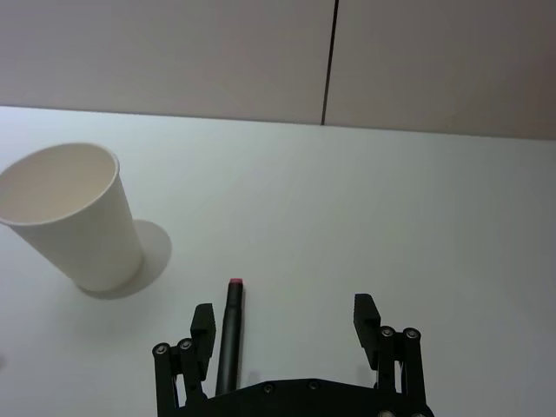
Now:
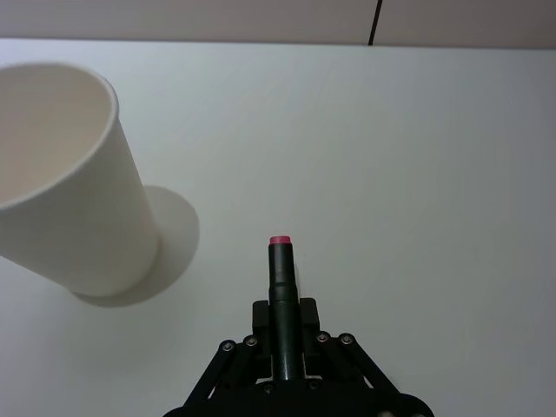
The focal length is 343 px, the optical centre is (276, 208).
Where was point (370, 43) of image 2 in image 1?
[322, 123]
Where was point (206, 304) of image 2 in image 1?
[168, 301]
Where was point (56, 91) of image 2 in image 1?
[86, 156]
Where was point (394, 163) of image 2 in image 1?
[319, 212]
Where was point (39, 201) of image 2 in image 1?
[69, 219]
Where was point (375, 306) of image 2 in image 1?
[285, 310]
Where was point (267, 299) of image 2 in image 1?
[210, 300]
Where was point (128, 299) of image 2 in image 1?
[115, 294]
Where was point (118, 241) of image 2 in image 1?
[112, 250]
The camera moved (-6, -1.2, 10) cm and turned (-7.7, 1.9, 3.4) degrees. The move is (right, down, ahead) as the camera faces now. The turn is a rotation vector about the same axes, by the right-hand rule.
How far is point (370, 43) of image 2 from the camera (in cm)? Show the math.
Same point in image 1: (322, 123)
Lens distortion: small
Corrected for the turn = (322, 123) rotated by (7.7, -1.9, -3.4) degrees = (306, 70)
Shift in x = 306 − 370 = -64 px
Pixels from centre = 306 − 276 = 30 px
Depth = (focal length × move right − pixels from centre × move ahead) ÷ shift = (343 × (-6) − 30 × 10) ÷ (-64) = (-2058 − 300) ÷ (-64) = -2358 ÷ (-64) = 36.8 cm
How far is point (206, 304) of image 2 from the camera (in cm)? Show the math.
Same point in image 1: (168, 301)
Lens distortion: small
Corrected for the turn = (168, 301) rotated by (7.7, -1.9, -3.4) degrees = (163, 260)
Shift in y = 260 − 304 = -44 px
Pixels from centre = 260 − 208 = 52 px
Depth = (focal length × move down − pixels from centre × move ahead) ÷ shift = (343 × (-1.2) − 52 × 10) ÷ (-44) = (-411.6 − 520) ÷ (-44) = -931.6 ÷ (-44) = 21.2 cm
